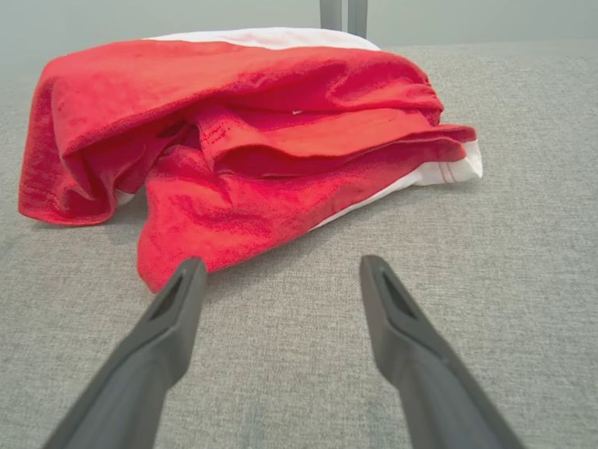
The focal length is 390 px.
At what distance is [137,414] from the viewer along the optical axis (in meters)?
0.065

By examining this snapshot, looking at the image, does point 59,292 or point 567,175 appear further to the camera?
point 567,175

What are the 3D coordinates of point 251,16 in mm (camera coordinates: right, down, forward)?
(-81, -357, 670)

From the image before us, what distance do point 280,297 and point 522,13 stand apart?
0.682m

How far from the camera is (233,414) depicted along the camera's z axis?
15.6 cm

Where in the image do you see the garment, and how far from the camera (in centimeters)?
(236, 127), 17.9 centimeters

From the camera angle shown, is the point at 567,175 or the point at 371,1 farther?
the point at 371,1

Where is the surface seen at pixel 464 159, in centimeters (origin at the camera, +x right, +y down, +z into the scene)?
(9.0, -3.5, 21.9)

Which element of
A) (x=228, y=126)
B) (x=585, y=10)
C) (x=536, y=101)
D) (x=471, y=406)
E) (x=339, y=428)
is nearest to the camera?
(x=471, y=406)

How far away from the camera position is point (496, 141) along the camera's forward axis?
0.257 metres

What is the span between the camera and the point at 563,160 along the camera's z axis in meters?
0.241

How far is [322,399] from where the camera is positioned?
158 mm

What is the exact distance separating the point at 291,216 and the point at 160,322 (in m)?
0.109

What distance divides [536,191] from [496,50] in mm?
204

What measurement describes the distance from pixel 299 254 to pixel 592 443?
138mm

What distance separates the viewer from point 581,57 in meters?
0.338

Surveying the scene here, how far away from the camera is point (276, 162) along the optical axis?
0.608 feet

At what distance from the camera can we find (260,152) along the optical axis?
18.1 cm
